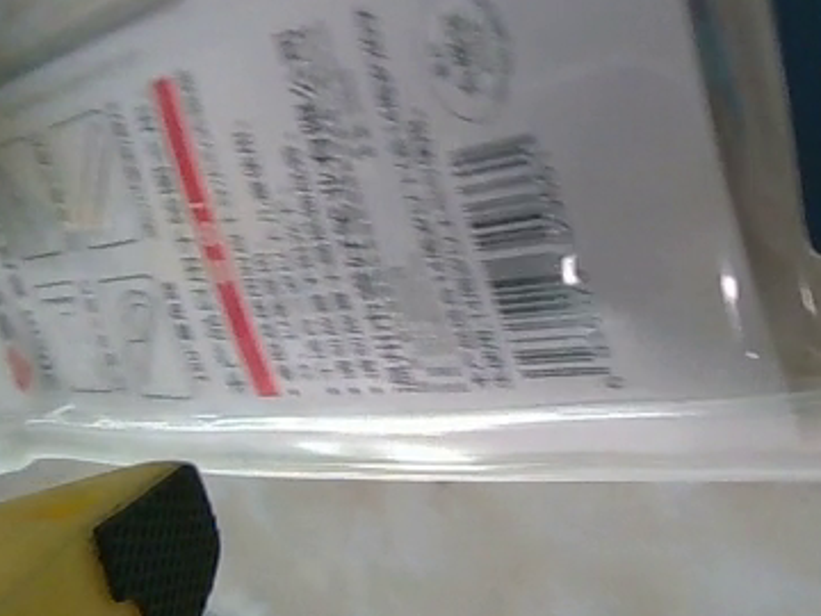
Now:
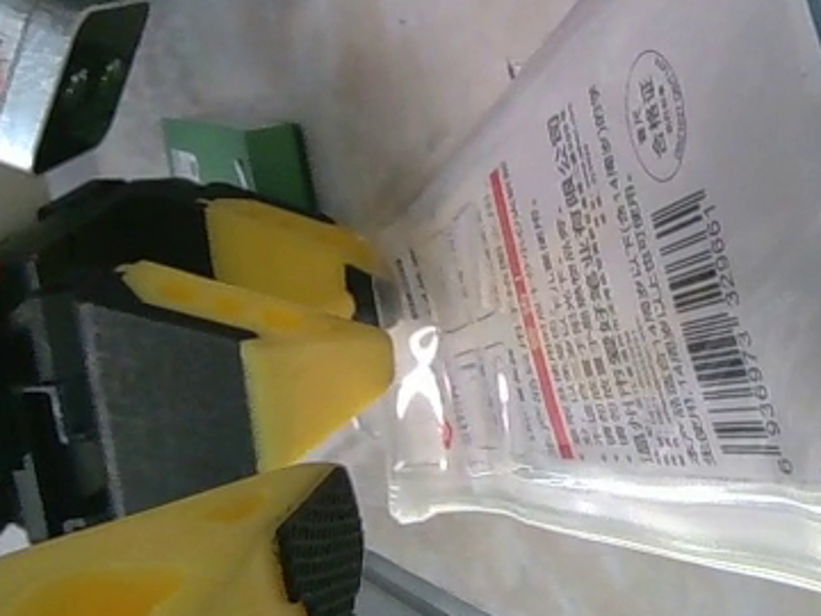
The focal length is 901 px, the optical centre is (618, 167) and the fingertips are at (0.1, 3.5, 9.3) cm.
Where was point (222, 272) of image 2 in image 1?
out of view
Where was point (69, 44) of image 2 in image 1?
out of view
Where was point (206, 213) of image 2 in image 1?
out of view
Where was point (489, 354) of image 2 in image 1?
[111, 288]
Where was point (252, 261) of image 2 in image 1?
out of view
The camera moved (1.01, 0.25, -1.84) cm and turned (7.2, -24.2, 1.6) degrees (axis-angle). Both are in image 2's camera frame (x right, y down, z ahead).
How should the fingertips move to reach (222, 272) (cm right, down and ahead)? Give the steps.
Same point in image 1: out of view, so can't triangulate
Depth ≈ 25.8 cm
Right of the camera = (x - centre x) · depth / focal length = (222 - 618) · 25.8 / 901 = -11.3 cm
Down from the camera = (y - centre y) · depth / focal length = (272 - 167) · 25.8 / 901 = 3.0 cm
From the fingertips = (right, down, depth) - fingertips = (-11.3, 3.0, 25.8) - (0.1, 3.5, 9.3) = (-11.4, -0.5, 16.5) cm
Between the fingers? no
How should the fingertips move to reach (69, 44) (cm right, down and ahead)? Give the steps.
Same point in image 1: out of view, so can't triangulate
Depth ≈ 19.6 cm
Right of the camera ≈ -12.1 cm
Down from the camera ≈ -2.7 cm
From the fingertips = (right, down, depth) - fingertips = (-12.1, -2.7, 19.6) - (0.1, 3.5, 9.3) = (-12.2, -6.2, 10.3) cm
Between the fingers? no
